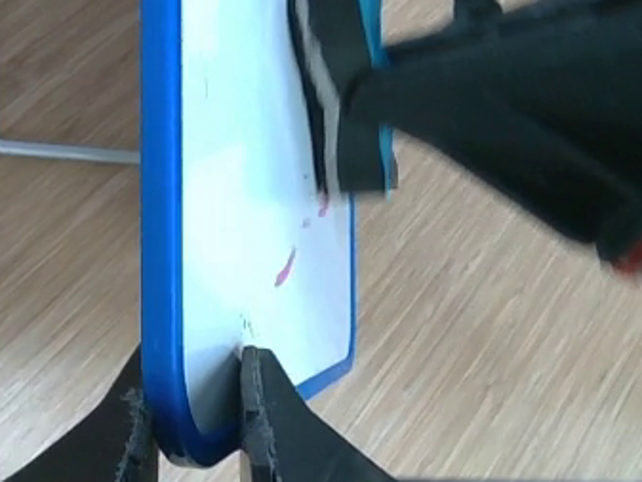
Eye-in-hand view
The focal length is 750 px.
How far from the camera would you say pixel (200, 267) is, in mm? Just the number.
123
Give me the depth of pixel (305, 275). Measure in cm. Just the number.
21.1
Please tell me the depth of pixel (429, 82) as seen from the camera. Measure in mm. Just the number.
203
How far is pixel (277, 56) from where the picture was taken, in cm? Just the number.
18.3
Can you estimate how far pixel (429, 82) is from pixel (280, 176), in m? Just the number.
0.049
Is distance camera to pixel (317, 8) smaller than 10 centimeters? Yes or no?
No.
